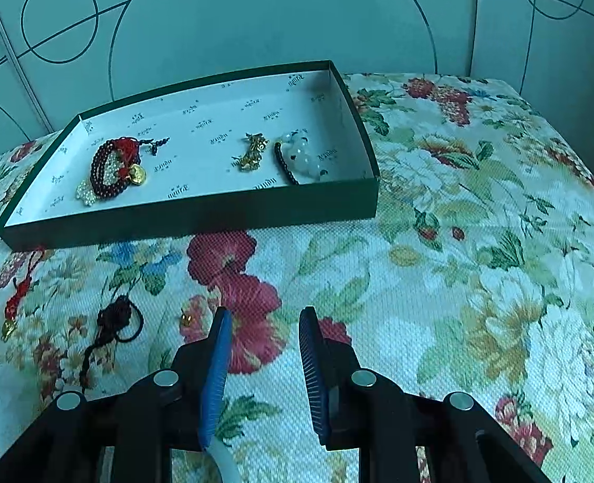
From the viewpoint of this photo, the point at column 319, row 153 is 0.265 m away.
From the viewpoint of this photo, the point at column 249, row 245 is 0.211 m away.
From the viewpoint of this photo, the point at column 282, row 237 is 0.212 m away.
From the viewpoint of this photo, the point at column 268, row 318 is 0.177 m away.
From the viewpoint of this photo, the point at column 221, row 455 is 0.122 m away.
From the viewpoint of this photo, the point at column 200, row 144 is 0.295 m away.
